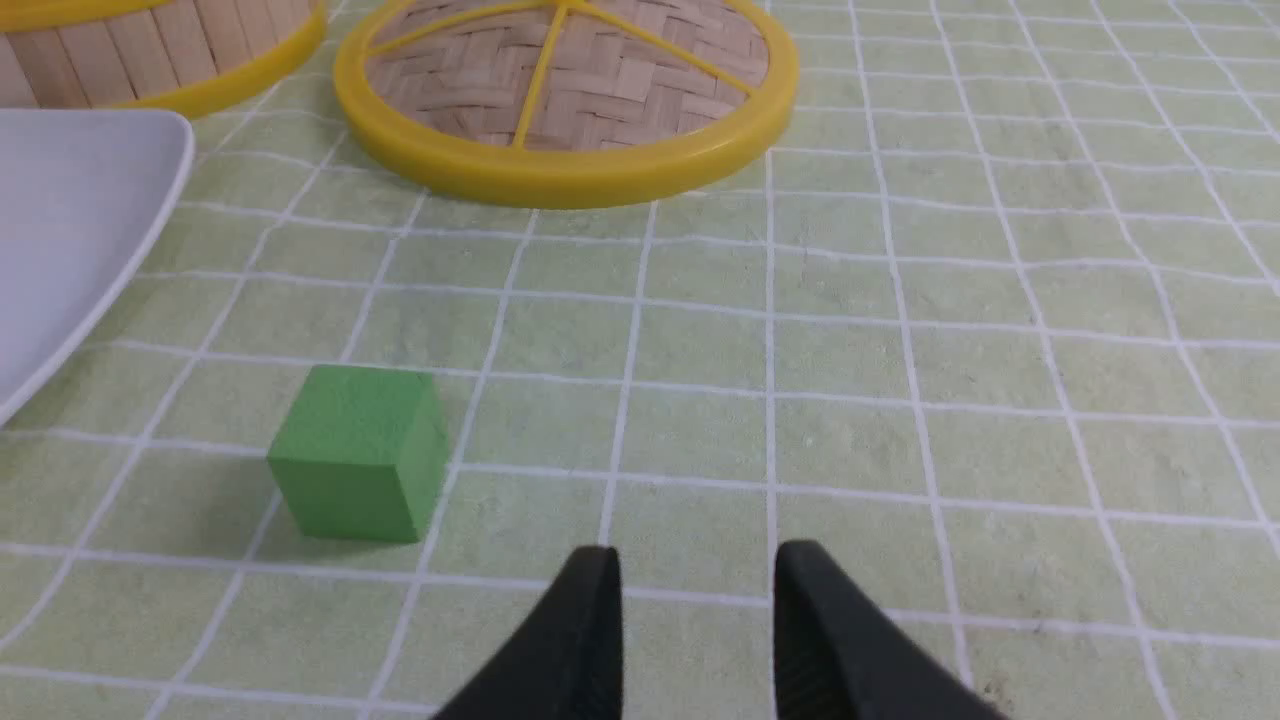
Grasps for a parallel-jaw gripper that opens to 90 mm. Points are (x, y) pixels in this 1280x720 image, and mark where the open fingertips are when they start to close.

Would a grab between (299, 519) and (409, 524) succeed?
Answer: No

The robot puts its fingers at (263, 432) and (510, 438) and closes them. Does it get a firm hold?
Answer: Yes

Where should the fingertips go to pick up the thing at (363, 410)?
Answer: [[249, 484], [488, 471]]

